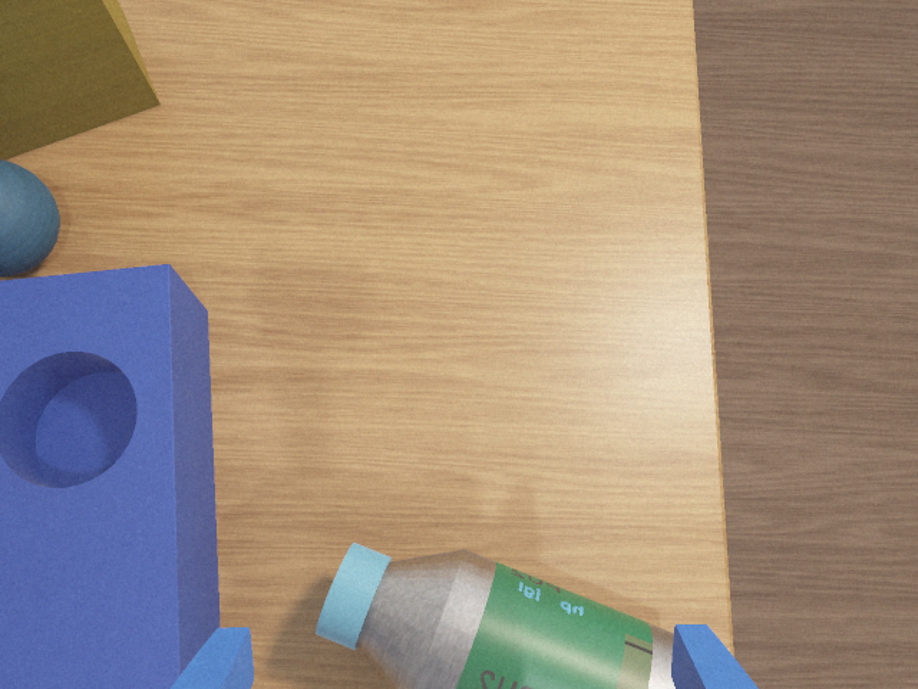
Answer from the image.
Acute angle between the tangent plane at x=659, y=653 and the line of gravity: 45 degrees
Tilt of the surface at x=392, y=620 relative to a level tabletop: 31 degrees
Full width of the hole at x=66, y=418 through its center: 4cm
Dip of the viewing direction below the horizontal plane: 73 degrees
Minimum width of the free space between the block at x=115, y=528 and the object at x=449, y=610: 4cm
